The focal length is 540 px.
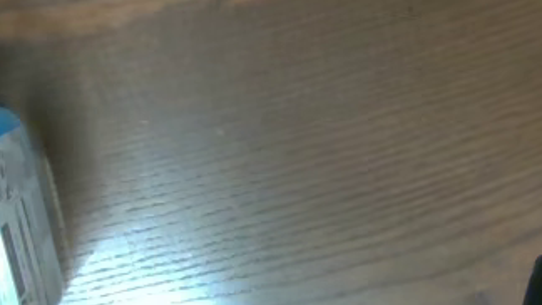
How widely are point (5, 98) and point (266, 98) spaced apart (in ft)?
0.432

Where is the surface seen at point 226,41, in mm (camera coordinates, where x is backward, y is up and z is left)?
(-270, 56, 23)

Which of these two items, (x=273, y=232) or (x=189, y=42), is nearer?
(x=189, y=42)

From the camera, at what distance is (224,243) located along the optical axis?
29.2 centimetres

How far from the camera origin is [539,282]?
9.6cm

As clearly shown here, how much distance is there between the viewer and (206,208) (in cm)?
28.7

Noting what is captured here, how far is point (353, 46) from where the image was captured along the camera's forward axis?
0.906 ft

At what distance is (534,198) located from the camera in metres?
0.301

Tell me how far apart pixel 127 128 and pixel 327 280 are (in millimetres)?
133

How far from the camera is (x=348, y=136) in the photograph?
286 millimetres

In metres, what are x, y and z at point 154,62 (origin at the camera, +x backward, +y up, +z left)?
(-0.270, 0.045, 0.059)

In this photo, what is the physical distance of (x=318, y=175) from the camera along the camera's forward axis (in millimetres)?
289

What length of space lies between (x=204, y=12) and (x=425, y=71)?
118mm

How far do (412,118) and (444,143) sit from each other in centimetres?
2.2

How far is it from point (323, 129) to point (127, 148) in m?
0.101

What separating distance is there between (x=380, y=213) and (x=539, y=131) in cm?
9.6

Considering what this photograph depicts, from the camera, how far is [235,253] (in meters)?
0.294

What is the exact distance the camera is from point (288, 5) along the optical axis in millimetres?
269

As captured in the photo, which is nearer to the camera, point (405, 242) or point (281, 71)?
point (281, 71)

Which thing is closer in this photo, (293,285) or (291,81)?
(291,81)

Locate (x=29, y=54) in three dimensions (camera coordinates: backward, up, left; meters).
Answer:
(-0.264, 0.049, 0.121)
